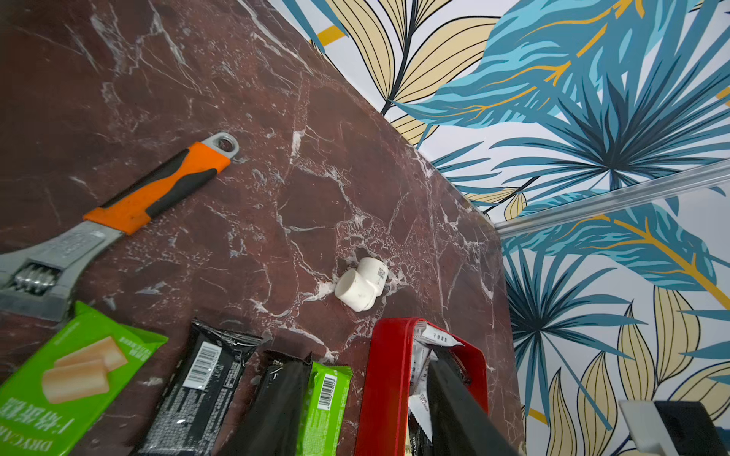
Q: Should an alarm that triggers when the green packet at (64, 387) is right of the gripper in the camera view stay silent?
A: Yes
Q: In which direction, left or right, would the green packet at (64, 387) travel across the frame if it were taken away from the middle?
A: Left
